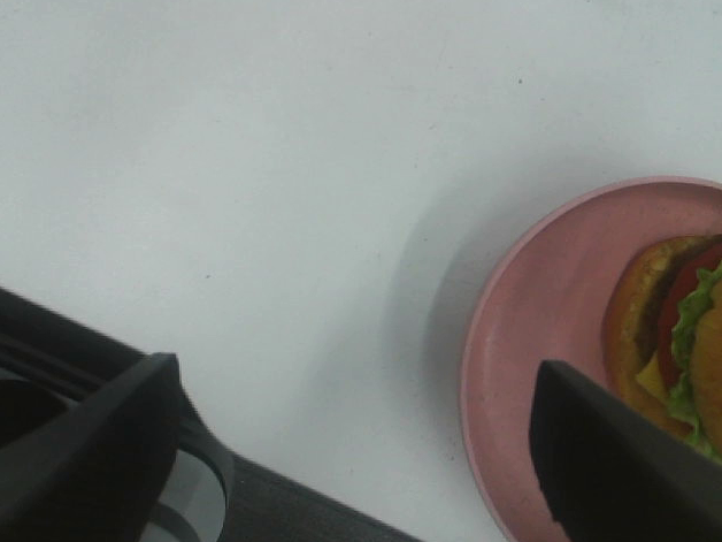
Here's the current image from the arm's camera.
Prompt: is the layered burger at pixel (685, 340) nearer to camera compared to point (62, 323)
True or false?
Response: true

Prompt: At what distance from the camera does the round pink plate at pixel (536, 327) appear? Use centimetres. Leave out the unit.
Response: 28.1

Prompt: Looking at this photo, what's the depth of point (279, 206)? Use centimetres. Leave out the unit.
Response: 27.5

